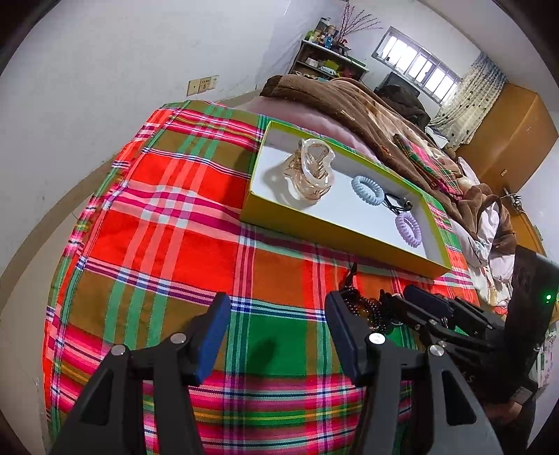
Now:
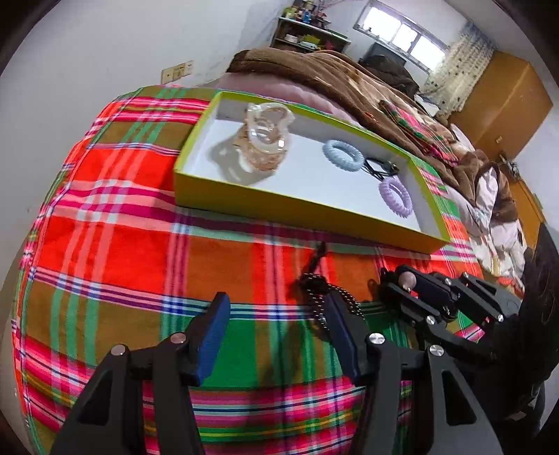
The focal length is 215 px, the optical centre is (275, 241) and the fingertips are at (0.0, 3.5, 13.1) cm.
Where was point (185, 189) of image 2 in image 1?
[254, 209]
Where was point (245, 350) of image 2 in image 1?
[299, 344]
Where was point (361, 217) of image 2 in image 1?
[382, 244]
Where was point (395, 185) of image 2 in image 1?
[408, 219]
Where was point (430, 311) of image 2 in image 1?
[432, 317]
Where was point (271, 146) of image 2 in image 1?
[320, 180]
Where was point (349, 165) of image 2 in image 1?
[372, 200]
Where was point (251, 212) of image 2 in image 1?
[301, 233]
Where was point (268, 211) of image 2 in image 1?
[314, 234]
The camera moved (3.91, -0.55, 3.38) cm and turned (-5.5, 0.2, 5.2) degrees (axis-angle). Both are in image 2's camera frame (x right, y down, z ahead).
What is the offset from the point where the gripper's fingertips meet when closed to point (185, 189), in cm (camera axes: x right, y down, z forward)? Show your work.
Same point in image 1: (254, 209)
Lens distortion: too large to triangulate
Depth ≈ 12.9 cm
Right of the camera ≈ -5.9 cm
Down from the camera ≈ -3.3 cm
Offset = (right, down, depth) − fingertips = (-5.9, -3.3, 12.9) − (0.0, 3.5, 13.1) = (-5.9, -6.8, -0.2) cm
Is that point where the fingertips would close? no
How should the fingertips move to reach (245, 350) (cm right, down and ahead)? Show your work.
Same point in image 1: (299, 344)
Lens distortion: too large to triangulate
Depth ≈ 11.3 cm
Right of the camera ≈ -1.8 cm
Down from the camera ≈ 6.4 cm
Offset = (right, down, depth) − fingertips = (-1.8, 6.4, 11.3) − (0.0, 3.5, 13.1) = (-1.8, 2.9, -1.8) cm
Is that point where the fingertips would close? no
